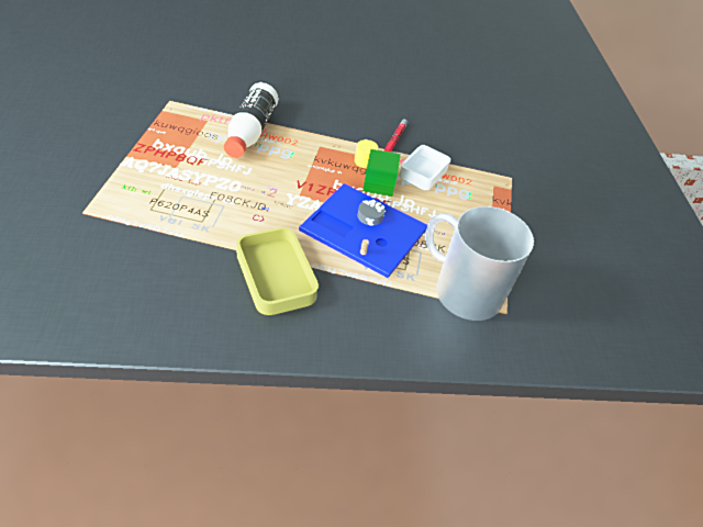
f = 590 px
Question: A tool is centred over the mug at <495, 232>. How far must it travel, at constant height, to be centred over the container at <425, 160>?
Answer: 236 millimetres

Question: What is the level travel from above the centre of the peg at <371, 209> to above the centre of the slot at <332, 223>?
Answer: 56 millimetres

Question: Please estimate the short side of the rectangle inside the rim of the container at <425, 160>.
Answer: 47 millimetres

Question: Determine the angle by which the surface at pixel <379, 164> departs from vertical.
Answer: 88°

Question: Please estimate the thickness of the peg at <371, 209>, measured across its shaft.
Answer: 36 millimetres

